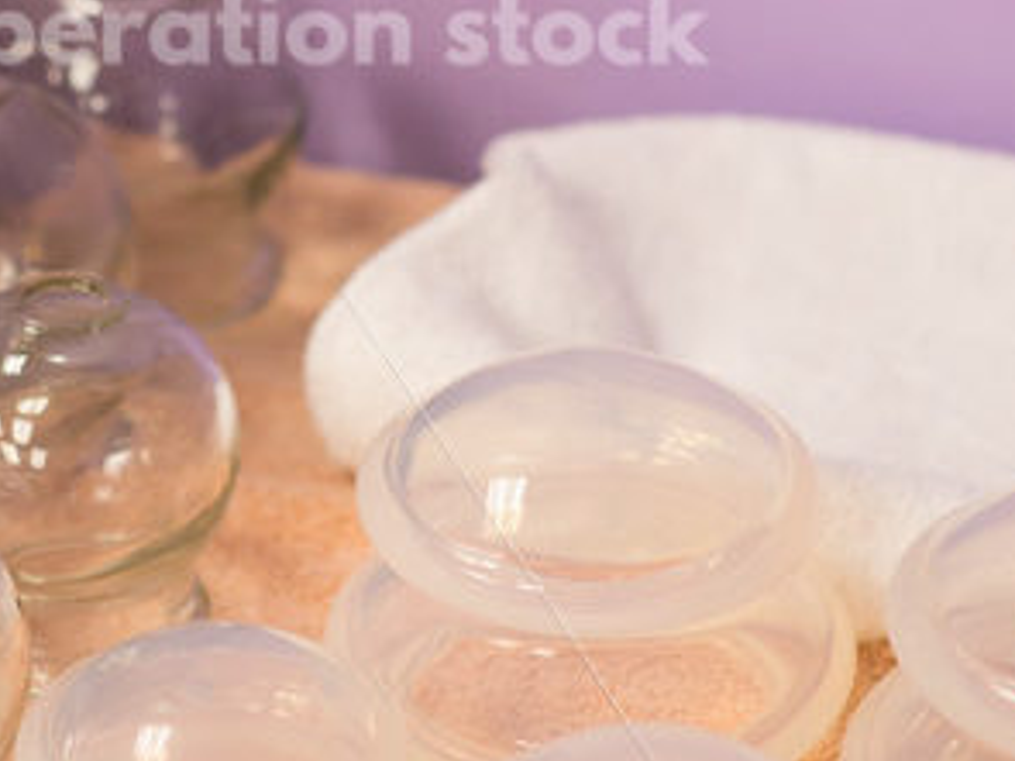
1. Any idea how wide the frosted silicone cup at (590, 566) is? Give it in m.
0.065 m or so.
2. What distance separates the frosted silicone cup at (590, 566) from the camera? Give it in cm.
Looks like 53.0 cm.
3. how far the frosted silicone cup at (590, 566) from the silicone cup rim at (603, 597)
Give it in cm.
~1.3 cm
